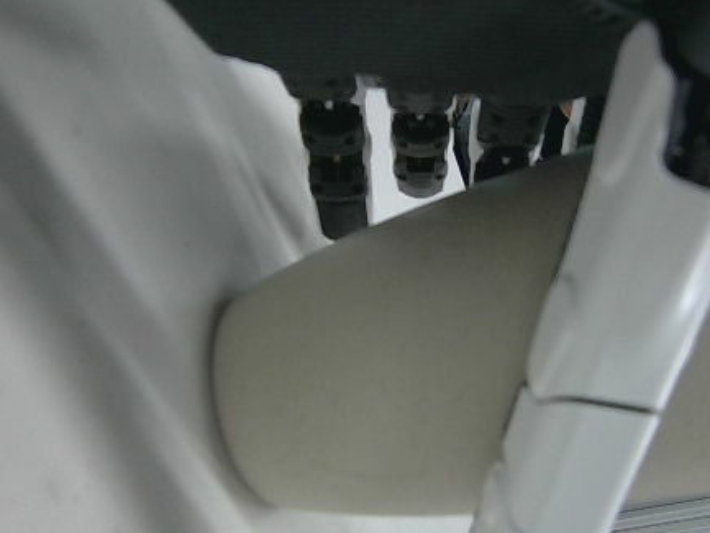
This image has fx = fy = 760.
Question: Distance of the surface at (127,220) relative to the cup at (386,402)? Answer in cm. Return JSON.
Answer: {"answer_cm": 6.2}

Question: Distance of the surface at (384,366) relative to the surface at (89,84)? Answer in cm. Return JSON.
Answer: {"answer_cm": 7.9}

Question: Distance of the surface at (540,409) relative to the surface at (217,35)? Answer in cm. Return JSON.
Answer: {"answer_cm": 5.8}

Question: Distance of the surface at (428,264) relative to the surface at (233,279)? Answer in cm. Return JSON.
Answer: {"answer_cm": 6.4}

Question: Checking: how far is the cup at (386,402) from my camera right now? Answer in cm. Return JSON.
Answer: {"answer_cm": 14.1}

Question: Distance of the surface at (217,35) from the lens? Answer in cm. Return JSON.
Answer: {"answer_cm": 8.7}

